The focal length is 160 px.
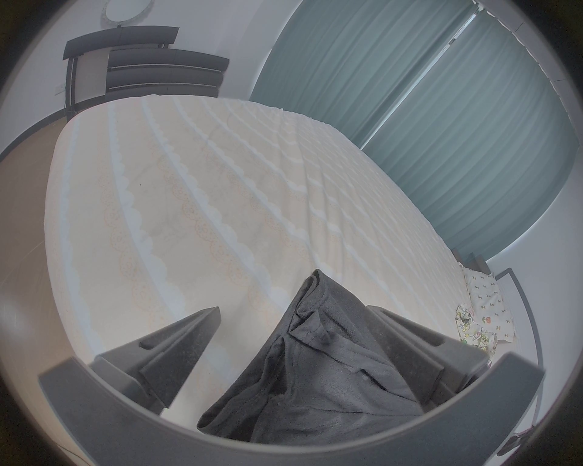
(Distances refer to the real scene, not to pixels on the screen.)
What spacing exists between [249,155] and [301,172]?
10.5cm

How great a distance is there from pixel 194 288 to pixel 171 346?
0.074 m

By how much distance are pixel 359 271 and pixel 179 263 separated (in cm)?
23.1

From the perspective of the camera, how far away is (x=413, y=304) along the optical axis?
257 millimetres

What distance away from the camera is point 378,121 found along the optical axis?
1117mm

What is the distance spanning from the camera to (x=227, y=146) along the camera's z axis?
0.819 ft

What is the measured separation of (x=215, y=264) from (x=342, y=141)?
3.359 feet

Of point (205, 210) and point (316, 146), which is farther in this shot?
point (316, 146)

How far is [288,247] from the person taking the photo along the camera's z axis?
18.7cm

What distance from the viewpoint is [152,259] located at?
106 mm

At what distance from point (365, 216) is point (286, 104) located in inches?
72.01

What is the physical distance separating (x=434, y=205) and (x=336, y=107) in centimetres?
133.0

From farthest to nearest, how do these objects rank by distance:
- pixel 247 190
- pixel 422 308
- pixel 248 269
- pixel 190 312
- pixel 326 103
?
1. pixel 326 103
2. pixel 422 308
3. pixel 247 190
4. pixel 248 269
5. pixel 190 312

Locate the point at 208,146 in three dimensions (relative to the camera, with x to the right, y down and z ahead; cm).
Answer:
(-13.9, -14.6, 22.6)

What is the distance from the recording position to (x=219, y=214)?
0.545ft

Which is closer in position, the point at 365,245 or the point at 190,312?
the point at 190,312

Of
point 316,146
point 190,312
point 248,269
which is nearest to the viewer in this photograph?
point 190,312

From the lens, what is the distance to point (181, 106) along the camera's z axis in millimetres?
254

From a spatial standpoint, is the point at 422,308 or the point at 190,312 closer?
the point at 190,312

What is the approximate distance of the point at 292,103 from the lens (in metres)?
1.446

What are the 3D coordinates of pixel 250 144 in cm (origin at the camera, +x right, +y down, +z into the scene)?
(-8.3, -18.0, 28.9)

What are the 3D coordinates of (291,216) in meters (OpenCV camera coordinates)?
(0.001, -0.024, 0.221)

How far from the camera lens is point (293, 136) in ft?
1.432
